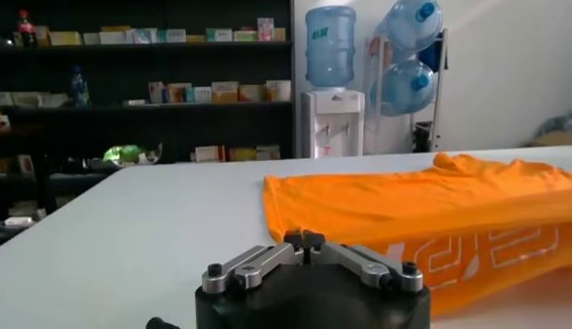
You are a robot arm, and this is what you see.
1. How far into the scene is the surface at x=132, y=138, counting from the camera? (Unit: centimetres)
The surface at x=132, y=138 sits 182.7 centimetres from the camera.
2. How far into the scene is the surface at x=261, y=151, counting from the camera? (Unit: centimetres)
The surface at x=261, y=151 sits 182.6 centimetres from the camera.
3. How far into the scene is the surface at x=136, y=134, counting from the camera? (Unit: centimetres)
The surface at x=136, y=134 sits 182.4 centimetres from the camera.
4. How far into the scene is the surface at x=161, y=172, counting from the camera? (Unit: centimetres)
The surface at x=161, y=172 sits 59.6 centimetres from the camera.
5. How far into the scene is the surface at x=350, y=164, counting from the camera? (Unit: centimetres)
The surface at x=350, y=164 sits 61.4 centimetres from the camera.
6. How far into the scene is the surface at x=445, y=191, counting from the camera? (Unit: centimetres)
The surface at x=445, y=191 sits 46.3 centimetres from the camera.
